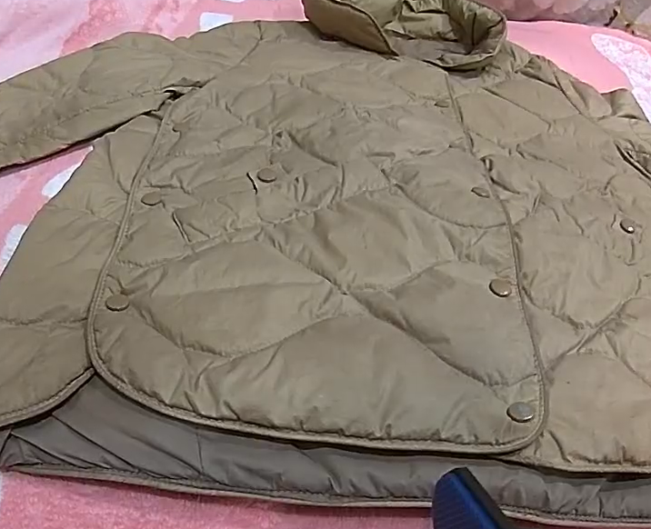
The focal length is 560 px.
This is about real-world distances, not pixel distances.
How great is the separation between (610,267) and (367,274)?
172mm

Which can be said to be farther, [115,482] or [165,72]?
[165,72]

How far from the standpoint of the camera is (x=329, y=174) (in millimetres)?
368

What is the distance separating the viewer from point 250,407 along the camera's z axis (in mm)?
222

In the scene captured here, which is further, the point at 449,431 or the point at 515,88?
the point at 515,88

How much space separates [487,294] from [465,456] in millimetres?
104

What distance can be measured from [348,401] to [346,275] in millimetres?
87

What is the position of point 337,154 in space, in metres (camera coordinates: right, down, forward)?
(0.010, -0.077, 0.386)

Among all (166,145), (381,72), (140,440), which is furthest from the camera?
(381,72)

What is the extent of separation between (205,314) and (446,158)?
22.8cm

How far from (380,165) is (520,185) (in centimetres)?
10.7

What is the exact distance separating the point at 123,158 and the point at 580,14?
2.530 ft

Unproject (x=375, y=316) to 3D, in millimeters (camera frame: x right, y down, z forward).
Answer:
(25, 25, 276)

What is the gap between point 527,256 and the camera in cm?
32.7

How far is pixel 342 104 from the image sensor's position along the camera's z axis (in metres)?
0.457

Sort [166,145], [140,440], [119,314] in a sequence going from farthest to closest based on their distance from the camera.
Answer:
1. [166,145]
2. [119,314]
3. [140,440]

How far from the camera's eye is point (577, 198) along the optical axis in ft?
1.284

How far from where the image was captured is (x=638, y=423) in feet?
0.788

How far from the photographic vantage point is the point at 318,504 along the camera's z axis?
8.30 inches

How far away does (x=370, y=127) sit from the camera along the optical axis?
41.9 cm

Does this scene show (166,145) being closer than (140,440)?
No

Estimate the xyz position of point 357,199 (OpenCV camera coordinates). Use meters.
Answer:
(0.021, -0.040, 0.348)

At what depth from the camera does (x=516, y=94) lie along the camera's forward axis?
55.0cm
